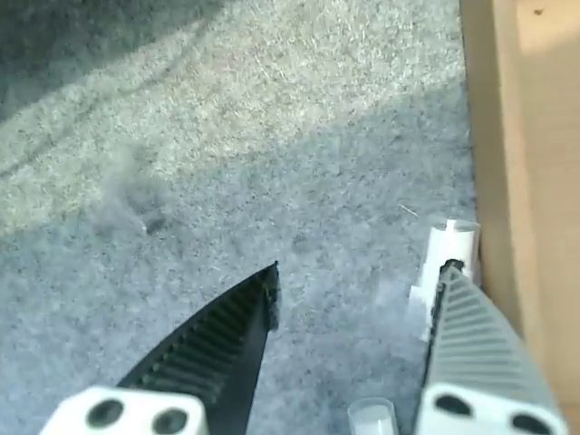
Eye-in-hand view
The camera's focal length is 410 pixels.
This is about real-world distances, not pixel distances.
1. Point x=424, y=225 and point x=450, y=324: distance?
5.8 centimetres
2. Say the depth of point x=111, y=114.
16.8 centimetres
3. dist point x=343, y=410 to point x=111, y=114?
15.2 centimetres
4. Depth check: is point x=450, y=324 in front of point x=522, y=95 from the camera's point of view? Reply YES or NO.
YES
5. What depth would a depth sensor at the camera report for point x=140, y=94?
16.5 centimetres
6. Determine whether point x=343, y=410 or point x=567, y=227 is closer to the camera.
point x=567, y=227
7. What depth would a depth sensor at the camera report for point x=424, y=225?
15.0 centimetres
